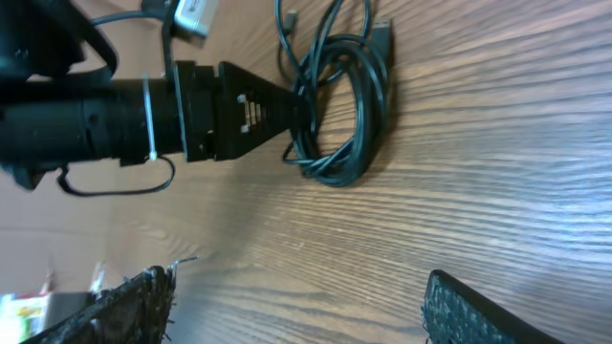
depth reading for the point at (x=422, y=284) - 17.5 centimetres
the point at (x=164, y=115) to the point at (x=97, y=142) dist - 4.6 centimetres
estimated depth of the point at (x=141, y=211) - 63.1 centimetres
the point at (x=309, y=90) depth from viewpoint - 26.0 centimetres
